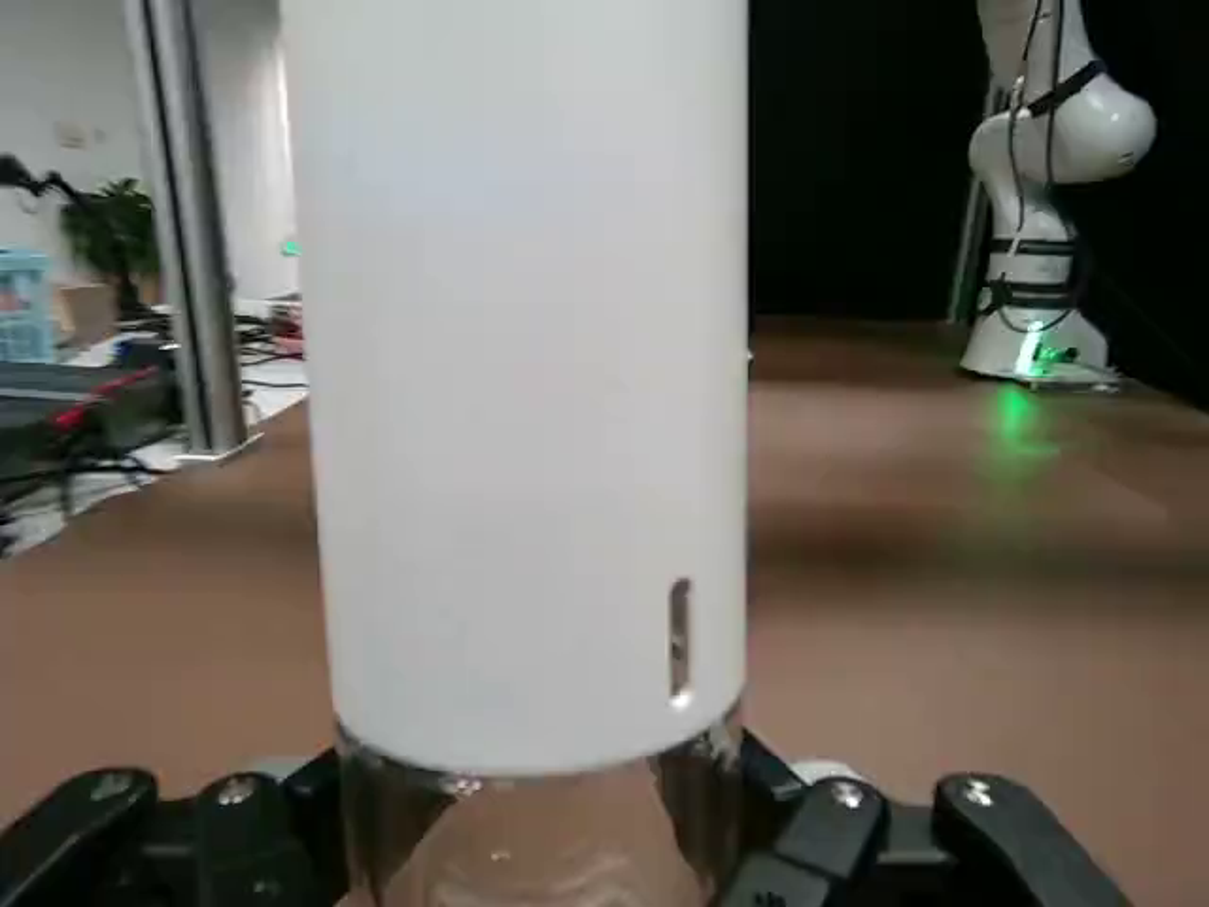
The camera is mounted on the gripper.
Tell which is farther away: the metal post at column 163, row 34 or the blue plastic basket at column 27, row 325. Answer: The blue plastic basket is the farther one.
